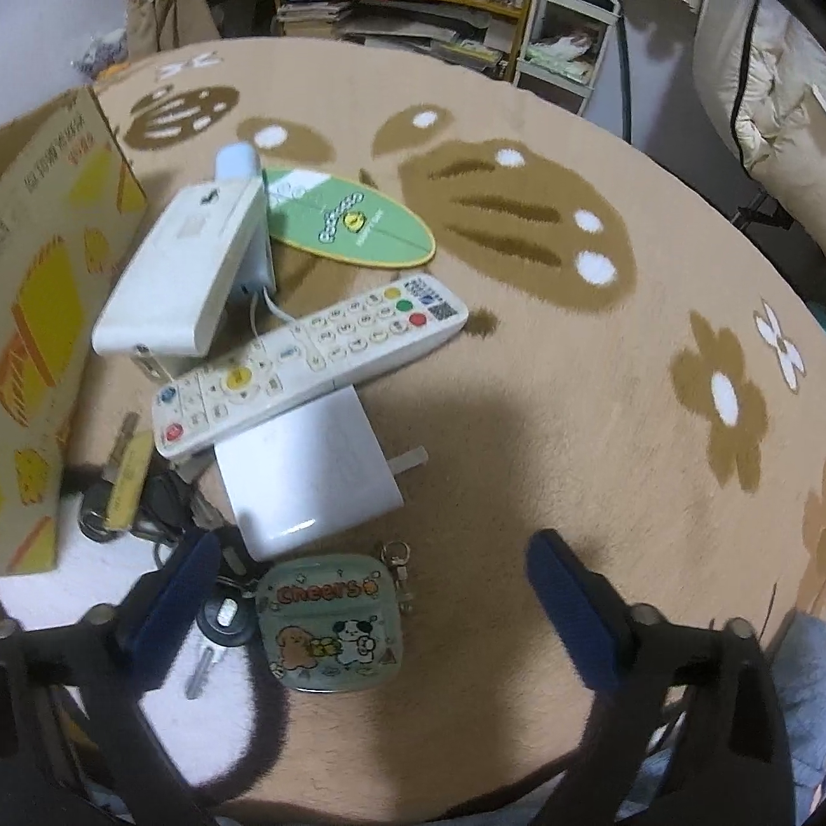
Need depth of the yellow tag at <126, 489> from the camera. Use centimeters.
14.8 cm.
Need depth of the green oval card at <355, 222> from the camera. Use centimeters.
19.6 cm.
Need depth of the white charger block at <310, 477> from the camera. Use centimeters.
14.0 cm.
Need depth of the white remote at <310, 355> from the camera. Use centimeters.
15.7 cm.
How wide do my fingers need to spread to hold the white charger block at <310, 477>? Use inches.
2.4 in.
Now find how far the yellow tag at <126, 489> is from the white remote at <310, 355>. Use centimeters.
10.2 cm.
